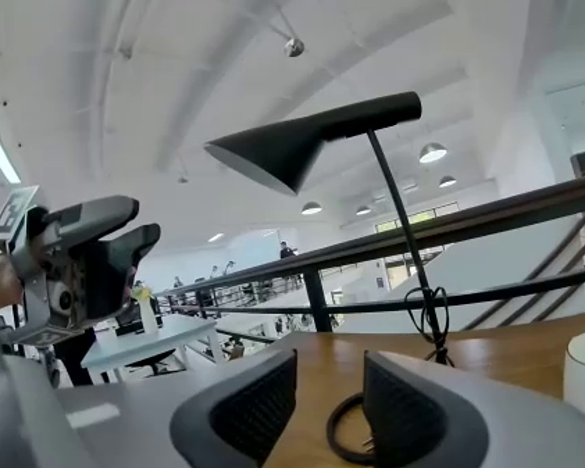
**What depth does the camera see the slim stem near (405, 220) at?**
Roughly 280 mm from the viewpoint.

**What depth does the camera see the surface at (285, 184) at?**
Roughly 281 mm from the viewpoint.

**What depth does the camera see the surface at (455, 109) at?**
Roughly 3625 mm from the viewpoint.

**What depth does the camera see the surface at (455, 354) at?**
Roughly 323 mm from the viewpoint.

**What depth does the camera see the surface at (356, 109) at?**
Roughly 283 mm from the viewpoint.

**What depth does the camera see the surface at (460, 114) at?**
Roughly 3772 mm from the viewpoint.

